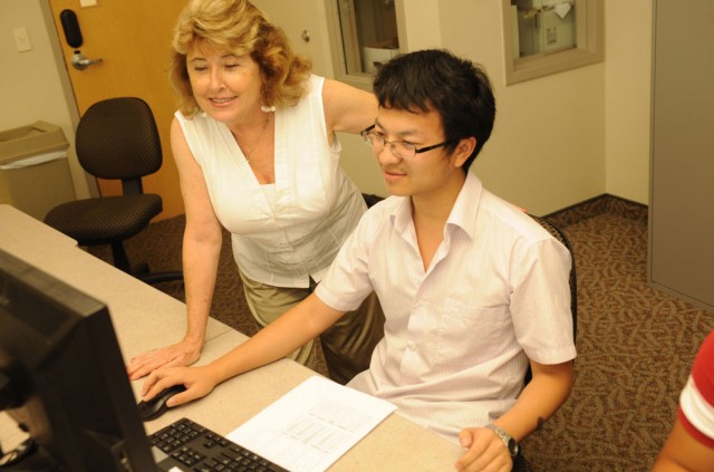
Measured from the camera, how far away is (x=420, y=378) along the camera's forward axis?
1.43 metres

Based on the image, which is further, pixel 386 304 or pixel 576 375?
pixel 576 375

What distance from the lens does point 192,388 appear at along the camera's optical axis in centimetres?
138

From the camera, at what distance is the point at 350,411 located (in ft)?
4.24

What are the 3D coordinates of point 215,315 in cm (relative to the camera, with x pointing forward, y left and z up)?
(330, 64, -36)

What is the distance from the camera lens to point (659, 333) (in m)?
2.71

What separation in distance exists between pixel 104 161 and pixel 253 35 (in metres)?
2.18

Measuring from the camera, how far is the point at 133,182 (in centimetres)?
357

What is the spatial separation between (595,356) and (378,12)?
201cm

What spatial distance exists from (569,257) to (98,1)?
372 centimetres

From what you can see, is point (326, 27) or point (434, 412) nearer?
point (434, 412)

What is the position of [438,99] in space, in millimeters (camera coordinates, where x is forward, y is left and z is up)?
(1287, -145, 241)

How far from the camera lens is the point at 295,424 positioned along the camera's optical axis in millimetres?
1270

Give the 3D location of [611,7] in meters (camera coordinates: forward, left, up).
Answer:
(3.45, -1.21, 1.08)

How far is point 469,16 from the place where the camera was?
3146 mm

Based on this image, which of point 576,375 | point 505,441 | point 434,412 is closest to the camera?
point 505,441

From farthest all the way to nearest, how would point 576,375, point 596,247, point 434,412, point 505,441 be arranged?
point 596,247 > point 576,375 > point 434,412 > point 505,441

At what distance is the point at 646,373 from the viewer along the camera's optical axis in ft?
8.17

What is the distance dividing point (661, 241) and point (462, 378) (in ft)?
6.15

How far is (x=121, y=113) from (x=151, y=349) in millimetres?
2210

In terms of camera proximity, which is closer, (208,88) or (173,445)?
(173,445)

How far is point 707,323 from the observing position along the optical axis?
2.71 metres

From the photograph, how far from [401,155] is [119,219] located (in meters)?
2.23
